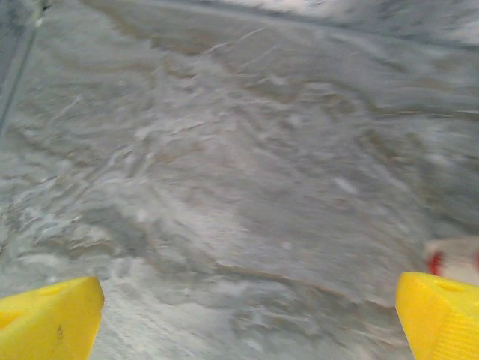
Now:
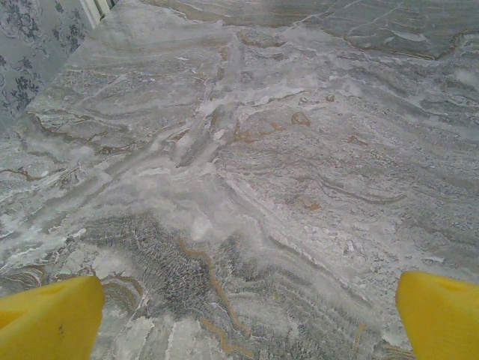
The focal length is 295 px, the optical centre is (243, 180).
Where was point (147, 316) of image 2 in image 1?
[120, 257]
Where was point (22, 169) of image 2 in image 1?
[27, 175]
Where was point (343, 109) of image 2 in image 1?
[223, 141]
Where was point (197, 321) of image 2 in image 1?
[144, 258]
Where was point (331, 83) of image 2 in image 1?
[219, 118]
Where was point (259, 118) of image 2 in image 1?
[173, 144]
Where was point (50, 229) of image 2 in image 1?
[60, 216]
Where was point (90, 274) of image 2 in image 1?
[89, 239]
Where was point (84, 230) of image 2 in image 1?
[80, 216]
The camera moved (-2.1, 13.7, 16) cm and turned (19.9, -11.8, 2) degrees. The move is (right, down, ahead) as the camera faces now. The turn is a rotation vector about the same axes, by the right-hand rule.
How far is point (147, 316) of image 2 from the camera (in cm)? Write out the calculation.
In image 1: (120, 257)
Lens distortion: small
With the camera's turn undone = (120, 257) rotated by (-19.9, 11.8, -2) degrees = (178, 377)
Shift in y = 377 − 316 = 61 px
Pixels from centre = 377 − 180 = 197 px
Depth = (focal length × move down − pixels from centre × move ahead) / shift = (295 × 13.7 − 197 × 16) / 61 = (4041.5 − 3152) / 61 = 889.5 / 61 = 14.6 cm
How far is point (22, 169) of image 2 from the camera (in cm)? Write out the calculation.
In image 1: (27, 175)
Lens distortion: small
With the camera's turn undone = (27, 175) rotated by (-19.9, 11.8, -2) degrees = (102, 282)
Shift in y = 282 − 169 = 113 px
Pixels from centre = 282 − 180 = 102 px
Depth = (focal length × move down − pixels from centre × move ahead) / shift = (295 × 13.7 − 102 × 16) / 113 = (4041.5 − 1632) / 113 = 2409.5 / 113 = 21.3 cm
